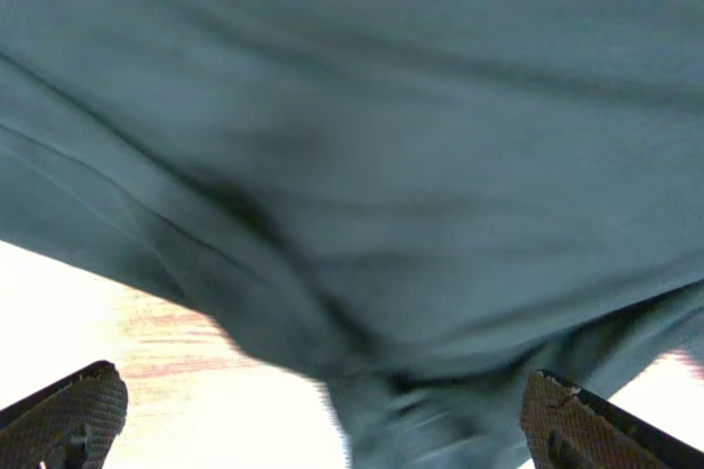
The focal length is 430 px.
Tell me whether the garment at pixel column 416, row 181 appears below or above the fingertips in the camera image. In the camera image, the garment at pixel column 416, row 181 is above the fingertips.
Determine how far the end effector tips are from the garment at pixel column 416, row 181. I'd put it at 15.4cm.
